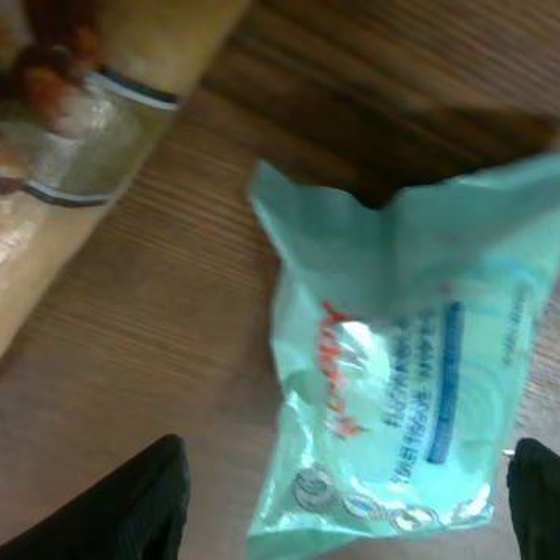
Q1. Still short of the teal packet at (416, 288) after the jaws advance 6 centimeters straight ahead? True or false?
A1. false

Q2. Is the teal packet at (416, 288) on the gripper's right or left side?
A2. right

